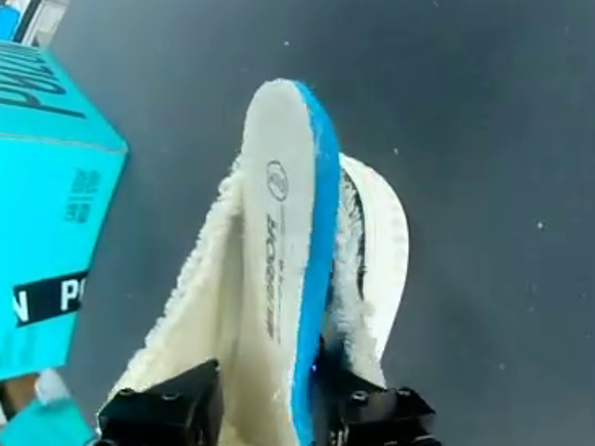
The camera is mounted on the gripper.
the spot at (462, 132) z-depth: 5.3 inches
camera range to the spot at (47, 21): 31.4 inches
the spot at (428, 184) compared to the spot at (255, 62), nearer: the spot at (428, 184)
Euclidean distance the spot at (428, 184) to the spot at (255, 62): 4.8 inches
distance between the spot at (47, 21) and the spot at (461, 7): 50.9 inches
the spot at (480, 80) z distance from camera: 5.1 inches
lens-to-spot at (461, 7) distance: 5.2 inches
